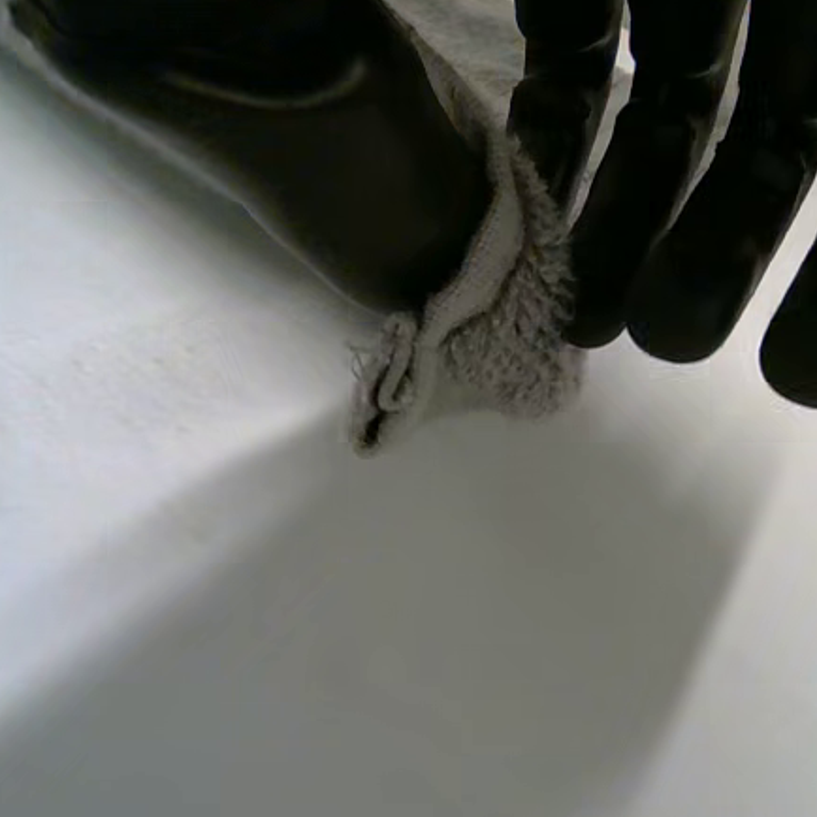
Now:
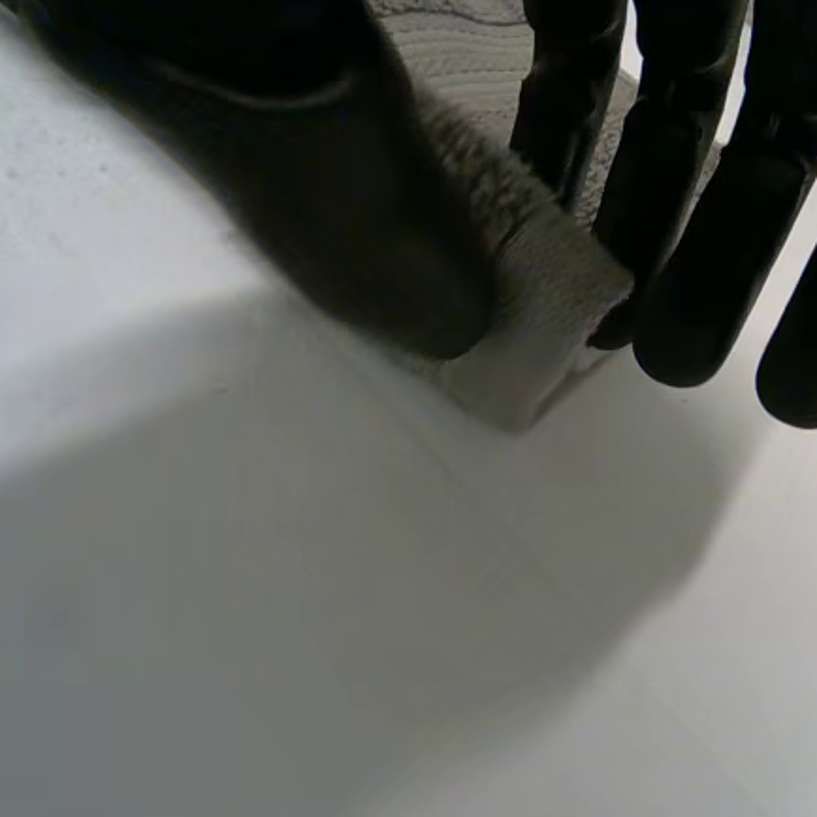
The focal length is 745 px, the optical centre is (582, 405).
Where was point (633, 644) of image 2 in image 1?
[726, 637]
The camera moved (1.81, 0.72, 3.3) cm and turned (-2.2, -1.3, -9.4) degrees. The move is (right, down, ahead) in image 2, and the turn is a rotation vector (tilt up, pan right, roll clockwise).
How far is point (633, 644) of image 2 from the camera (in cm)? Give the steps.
Same point in image 1: (726, 637)
Lens distortion: small
With the camera's turn undone = (726, 637) rotated by (2.2, 1.3, 9.4) degrees = (704, 628)
Disparity in x = 704 - 633 = 71 px
Pixels from centre = 704 - 582 = 122 px
Depth = (focal length * move right - pixels from centre * move ahead) / disparity = (745 * 1.81 - 122 * 3.3) / 71 = (1348.45 - 402.6) / 71 = 945.85 / 71 = 13.3 cm
